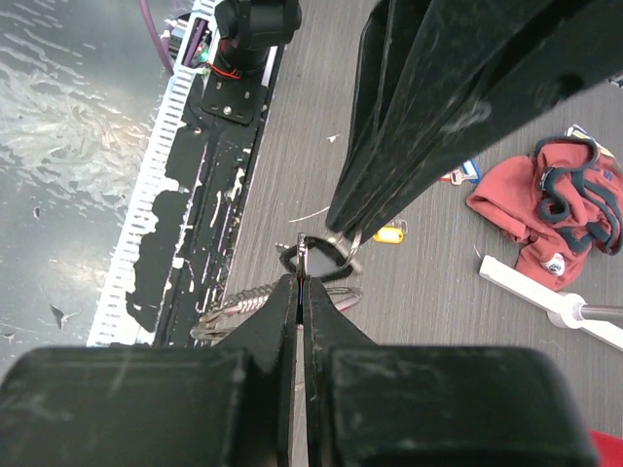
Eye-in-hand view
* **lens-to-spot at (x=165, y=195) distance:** 0.483 m
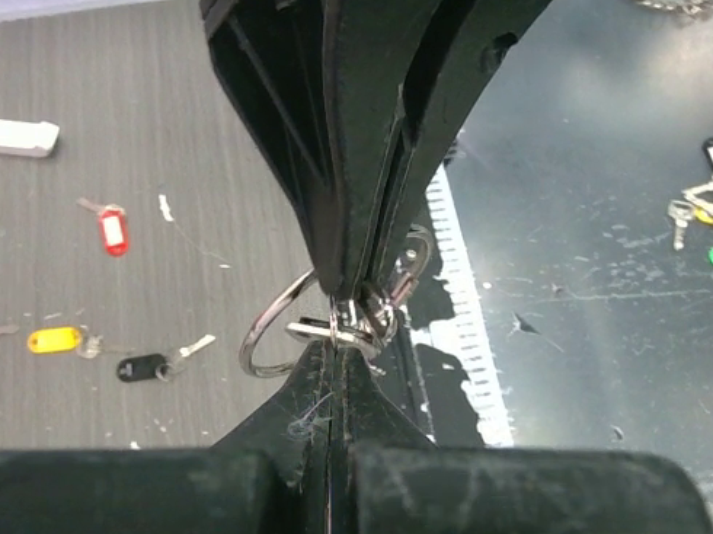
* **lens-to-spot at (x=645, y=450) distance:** 0.495 m
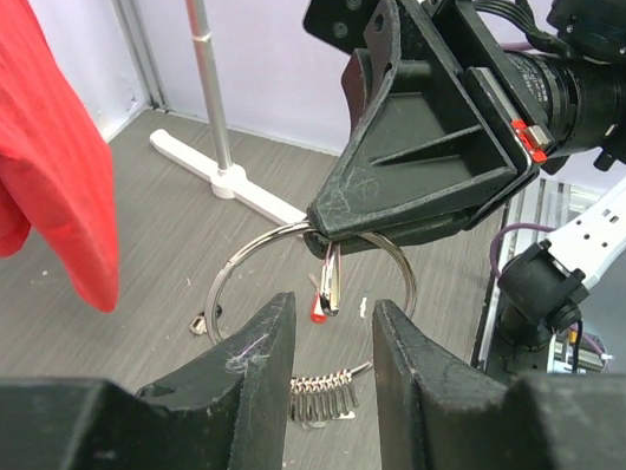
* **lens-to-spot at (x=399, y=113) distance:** 0.189 m
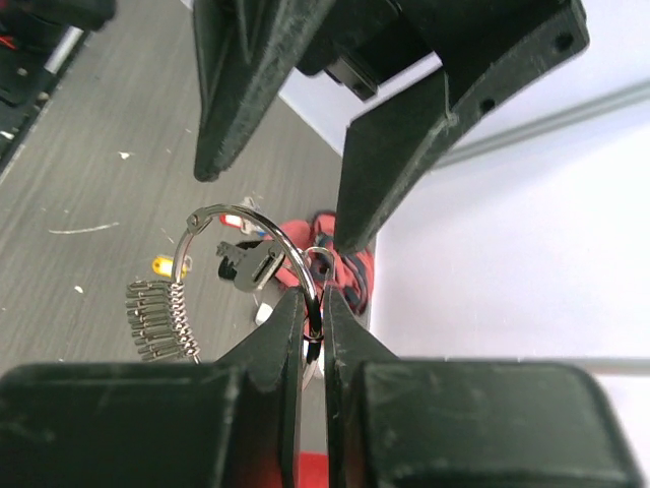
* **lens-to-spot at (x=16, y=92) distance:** 0.445 m
